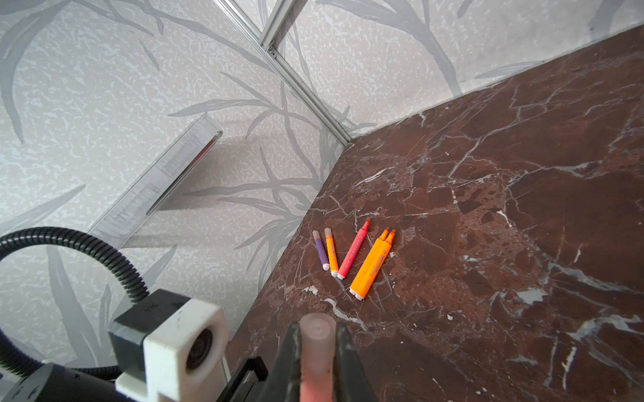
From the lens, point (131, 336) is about 3.9 inches away.
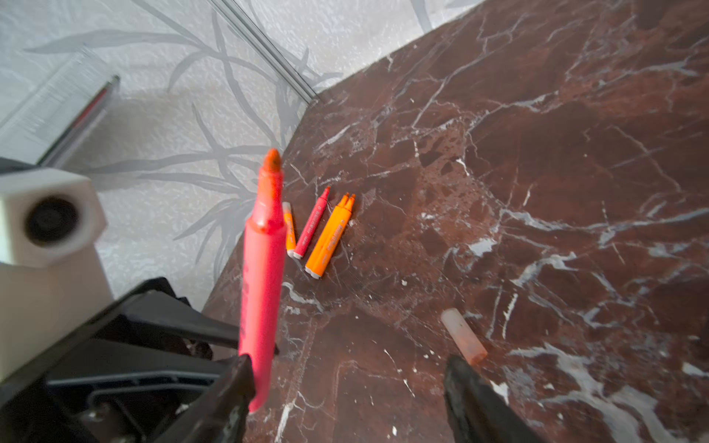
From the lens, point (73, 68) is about 15.4 inches away.
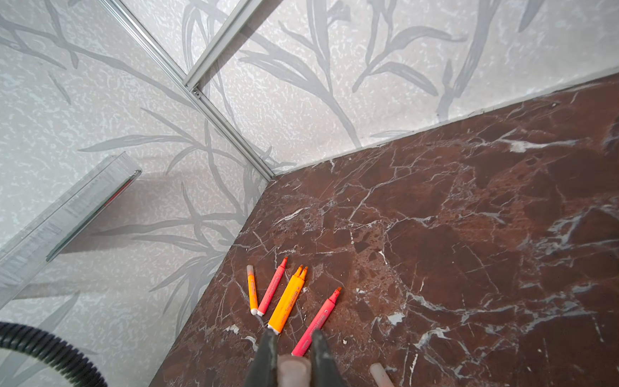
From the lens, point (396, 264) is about 14.4 inches away.
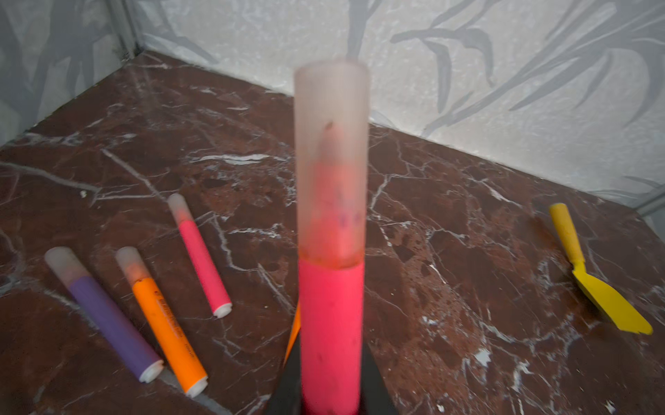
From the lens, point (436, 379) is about 9.0 inches away.
